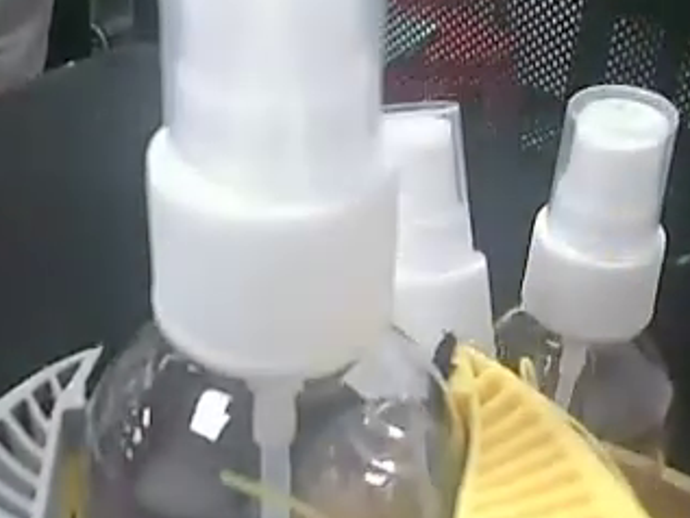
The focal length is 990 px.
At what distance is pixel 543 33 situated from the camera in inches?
17.05

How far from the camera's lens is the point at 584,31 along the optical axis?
424mm

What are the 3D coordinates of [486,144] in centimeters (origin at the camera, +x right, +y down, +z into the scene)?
(6.8, -5.6, 48.6)

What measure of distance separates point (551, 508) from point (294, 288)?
33 mm

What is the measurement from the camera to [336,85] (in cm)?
8.9

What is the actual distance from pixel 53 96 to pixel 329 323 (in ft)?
1.497

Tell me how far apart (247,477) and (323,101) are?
1.55 inches

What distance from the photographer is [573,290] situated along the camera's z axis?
0.571ft

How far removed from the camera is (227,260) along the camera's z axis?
0.094 m

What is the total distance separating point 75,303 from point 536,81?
0.227m

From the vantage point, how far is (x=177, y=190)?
0.306 feet

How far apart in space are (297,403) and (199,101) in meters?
0.032

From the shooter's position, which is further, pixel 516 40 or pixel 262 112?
pixel 516 40

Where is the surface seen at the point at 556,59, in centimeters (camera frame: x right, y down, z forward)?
(9.2, -8.7, 43.9)

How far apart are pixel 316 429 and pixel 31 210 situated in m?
0.342

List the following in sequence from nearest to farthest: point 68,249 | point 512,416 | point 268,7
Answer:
point 268,7 < point 512,416 < point 68,249

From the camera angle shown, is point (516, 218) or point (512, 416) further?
point (516, 218)

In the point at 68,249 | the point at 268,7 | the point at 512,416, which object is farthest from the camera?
the point at 68,249

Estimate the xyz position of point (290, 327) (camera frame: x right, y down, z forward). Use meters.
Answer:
(-0.005, 0.007, 0.097)

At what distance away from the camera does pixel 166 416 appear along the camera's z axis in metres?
0.104

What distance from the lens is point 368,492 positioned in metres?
0.105

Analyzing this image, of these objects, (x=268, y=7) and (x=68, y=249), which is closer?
(x=268, y=7)

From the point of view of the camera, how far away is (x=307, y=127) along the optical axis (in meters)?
0.089
